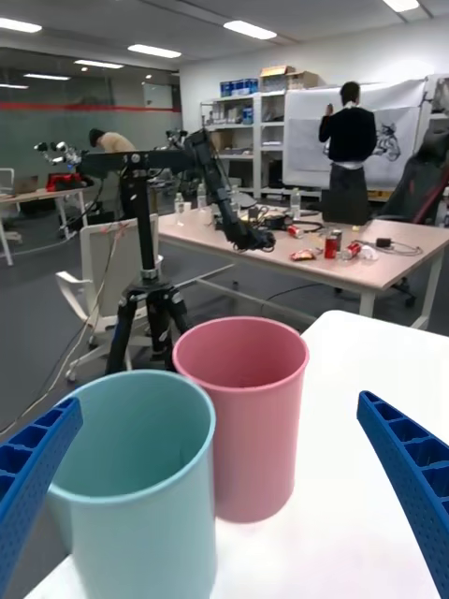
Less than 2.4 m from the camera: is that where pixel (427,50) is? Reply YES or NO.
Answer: NO
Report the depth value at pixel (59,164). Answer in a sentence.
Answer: It's roughly 5.40 m from the lens.
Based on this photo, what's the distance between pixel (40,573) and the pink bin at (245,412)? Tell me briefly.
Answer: ~1.45 m
